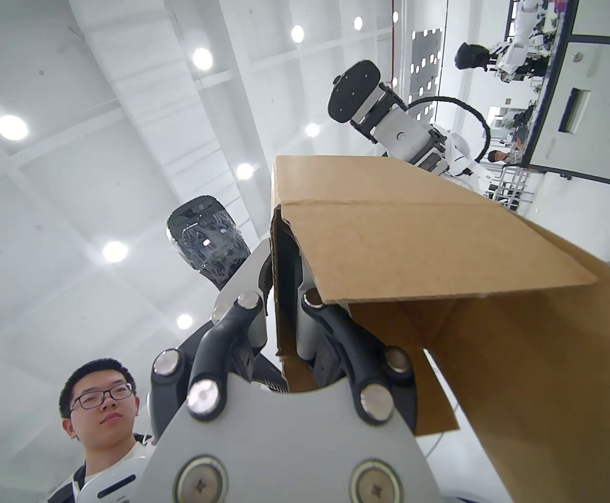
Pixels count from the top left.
Let me know whether pixel x=46, y=320 is farther from the camera than 1 m. Return a boolean.
True
Let me know whether pixel x=393, y=218 is farther from the camera than 0.075 m. Return a boolean.
True
Let me know whether pixel x=61, y=161 is farther from the camera than 1.1 m. Return a boolean.
True
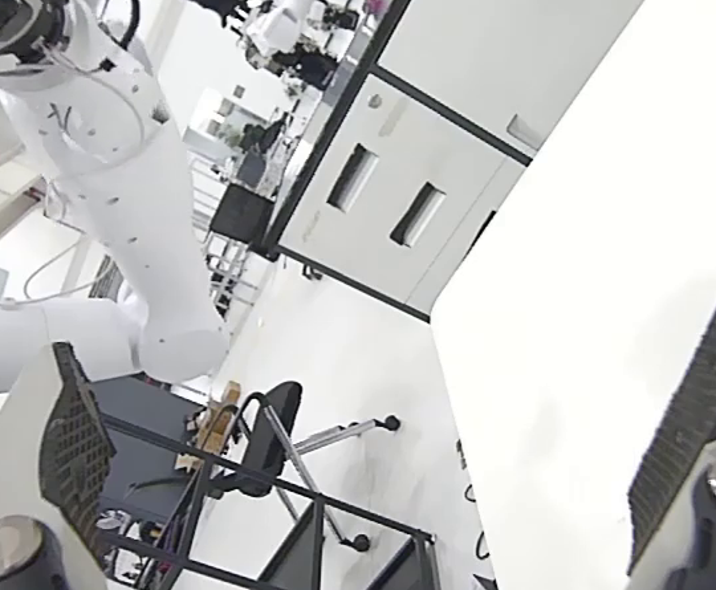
Let me know whether pixel x=566, y=492 is farther from the camera than 0.83 m. Return a boolean.
False
Let me know whether pixel x=698, y=198 is farther from the camera than 0.21 m. Return a boolean.
True
Let me know whether pixel x=702, y=203 is farther from the camera than 1 m. Return a boolean.
False
